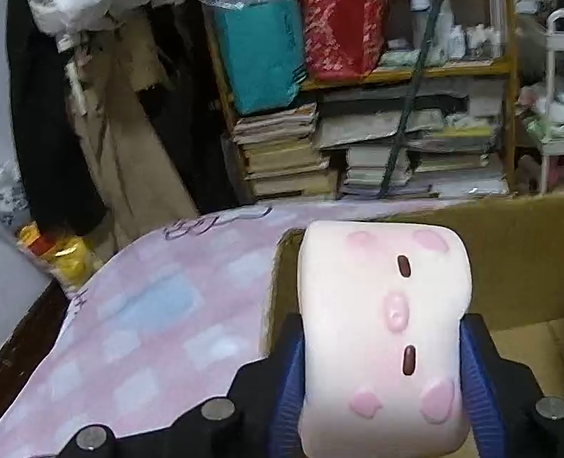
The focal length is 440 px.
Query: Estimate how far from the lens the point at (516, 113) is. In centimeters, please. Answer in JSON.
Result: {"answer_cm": 88.9}
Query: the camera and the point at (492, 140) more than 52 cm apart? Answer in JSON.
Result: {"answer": true}
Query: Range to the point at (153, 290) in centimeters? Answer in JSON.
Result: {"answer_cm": 43.1}
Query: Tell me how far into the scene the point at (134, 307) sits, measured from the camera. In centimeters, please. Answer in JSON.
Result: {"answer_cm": 41.4}
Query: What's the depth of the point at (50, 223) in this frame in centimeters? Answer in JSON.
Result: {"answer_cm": 93.7}
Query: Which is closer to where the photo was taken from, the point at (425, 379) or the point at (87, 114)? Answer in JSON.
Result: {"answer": "point at (425, 379)"}
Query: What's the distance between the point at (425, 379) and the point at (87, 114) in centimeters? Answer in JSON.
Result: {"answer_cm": 97.8}
